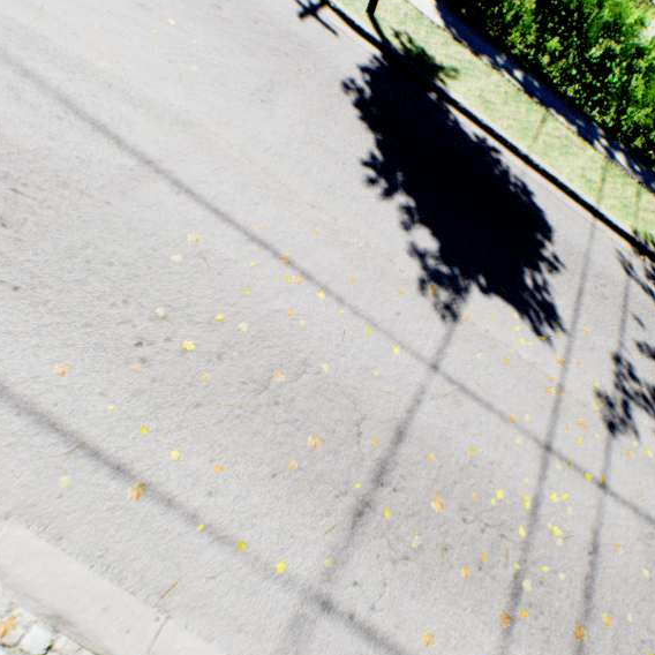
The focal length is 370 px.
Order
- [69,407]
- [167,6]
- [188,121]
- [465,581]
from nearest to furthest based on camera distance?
[69,407], [465,581], [188,121], [167,6]

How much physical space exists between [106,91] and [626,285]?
8683mm

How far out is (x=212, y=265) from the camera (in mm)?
4151

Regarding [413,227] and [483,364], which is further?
[413,227]

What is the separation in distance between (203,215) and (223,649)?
415 centimetres

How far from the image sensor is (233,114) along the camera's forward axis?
207 inches

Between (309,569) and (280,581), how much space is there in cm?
26

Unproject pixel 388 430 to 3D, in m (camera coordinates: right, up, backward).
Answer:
(0.66, -1.12, -3.94)

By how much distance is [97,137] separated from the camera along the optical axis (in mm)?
4416

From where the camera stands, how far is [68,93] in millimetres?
4544

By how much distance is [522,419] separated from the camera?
15.0 feet

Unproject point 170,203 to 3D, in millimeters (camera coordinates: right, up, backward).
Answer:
(-1780, 1401, -4339)

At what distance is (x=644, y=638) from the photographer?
12.5 feet

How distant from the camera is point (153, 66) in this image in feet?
16.9

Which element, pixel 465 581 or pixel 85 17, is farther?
pixel 85 17

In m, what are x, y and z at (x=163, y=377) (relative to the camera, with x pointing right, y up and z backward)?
(-1.52, -0.47, -3.49)

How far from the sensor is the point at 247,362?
12.5 feet

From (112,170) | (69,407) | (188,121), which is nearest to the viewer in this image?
(69,407)

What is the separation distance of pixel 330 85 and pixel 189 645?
7366 millimetres

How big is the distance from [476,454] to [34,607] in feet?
13.4

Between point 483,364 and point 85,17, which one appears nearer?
point 483,364

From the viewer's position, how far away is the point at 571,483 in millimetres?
4369

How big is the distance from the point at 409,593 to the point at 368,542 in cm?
58
